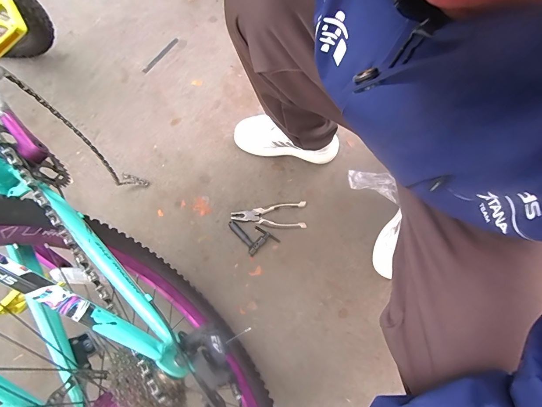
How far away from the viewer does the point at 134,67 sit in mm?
926

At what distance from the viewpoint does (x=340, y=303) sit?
71.7 cm

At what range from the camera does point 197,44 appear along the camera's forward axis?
3.148 feet

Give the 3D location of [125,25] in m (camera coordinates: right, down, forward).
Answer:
(-0.458, -0.557, 0.974)

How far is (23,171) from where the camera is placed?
1.112 feet

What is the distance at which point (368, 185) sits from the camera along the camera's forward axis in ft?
2.59

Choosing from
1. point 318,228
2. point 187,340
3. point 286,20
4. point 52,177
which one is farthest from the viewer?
point 318,228

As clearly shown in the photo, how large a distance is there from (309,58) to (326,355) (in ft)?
2.03

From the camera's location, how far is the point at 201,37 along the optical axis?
968 mm

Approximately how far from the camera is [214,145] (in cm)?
85.6

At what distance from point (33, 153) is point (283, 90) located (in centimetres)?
42.5

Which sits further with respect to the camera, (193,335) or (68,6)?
(68,6)

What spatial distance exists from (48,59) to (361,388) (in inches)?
49.43

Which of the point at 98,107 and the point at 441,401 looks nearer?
the point at 441,401

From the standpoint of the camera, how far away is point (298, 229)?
0.78 meters

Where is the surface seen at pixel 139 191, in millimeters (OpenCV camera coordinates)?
(-355, -30, 815)

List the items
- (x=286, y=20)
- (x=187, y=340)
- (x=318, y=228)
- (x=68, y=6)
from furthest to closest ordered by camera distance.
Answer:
(x=68, y=6) > (x=318, y=228) > (x=187, y=340) > (x=286, y=20)

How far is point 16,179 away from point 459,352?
0.70 m

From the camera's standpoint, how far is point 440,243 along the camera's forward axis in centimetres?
39.7

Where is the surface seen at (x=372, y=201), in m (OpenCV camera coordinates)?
(0.275, -0.004, 0.800)

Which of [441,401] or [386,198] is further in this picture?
[386,198]

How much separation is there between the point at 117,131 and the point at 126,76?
7.28 inches

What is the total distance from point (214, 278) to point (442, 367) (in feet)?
1.75
